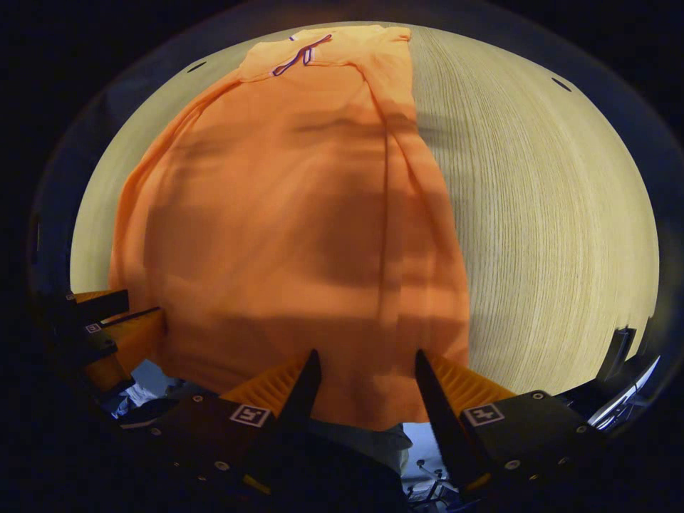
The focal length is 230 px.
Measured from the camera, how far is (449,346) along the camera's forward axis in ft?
0.395

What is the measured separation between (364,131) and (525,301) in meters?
0.182

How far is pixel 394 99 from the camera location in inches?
5.72

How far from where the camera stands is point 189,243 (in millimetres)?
151

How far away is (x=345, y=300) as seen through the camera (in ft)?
0.436

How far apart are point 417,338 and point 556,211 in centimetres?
16.2

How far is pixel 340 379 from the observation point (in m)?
0.128

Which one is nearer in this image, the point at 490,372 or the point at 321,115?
the point at 490,372

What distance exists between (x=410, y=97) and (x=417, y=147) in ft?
0.240

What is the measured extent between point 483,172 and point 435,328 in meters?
0.129

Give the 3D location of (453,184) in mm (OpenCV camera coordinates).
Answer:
(75, -56, 136)

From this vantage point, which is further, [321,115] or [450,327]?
[321,115]

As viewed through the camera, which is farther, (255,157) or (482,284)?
(255,157)

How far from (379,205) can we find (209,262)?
0.419 feet

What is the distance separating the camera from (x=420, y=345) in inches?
4.89

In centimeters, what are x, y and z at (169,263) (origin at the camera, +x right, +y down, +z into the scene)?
(-14.5, 0.5, 15.1)

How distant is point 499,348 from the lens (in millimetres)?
118

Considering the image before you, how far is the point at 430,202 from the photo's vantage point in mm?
130

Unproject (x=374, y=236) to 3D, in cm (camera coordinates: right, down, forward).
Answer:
(1.9, -1.4, 13.5)

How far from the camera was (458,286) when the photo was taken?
0.405ft

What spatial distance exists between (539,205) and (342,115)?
17.5cm
